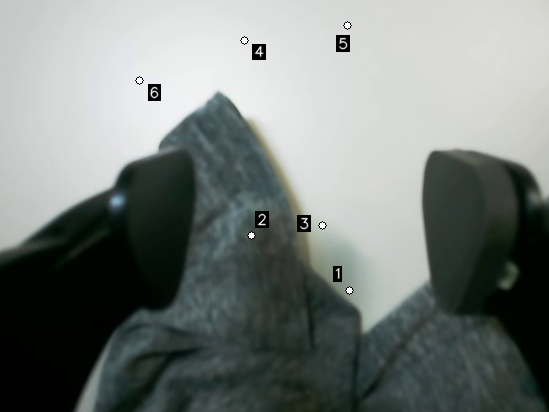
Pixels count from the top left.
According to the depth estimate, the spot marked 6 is 6.5 inches from the camera.
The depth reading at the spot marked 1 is 5.9 inches.
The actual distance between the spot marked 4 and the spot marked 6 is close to 1.8 inches.
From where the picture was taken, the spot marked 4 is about 6.1 inches away.
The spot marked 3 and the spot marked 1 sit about 1.1 inches from each other.
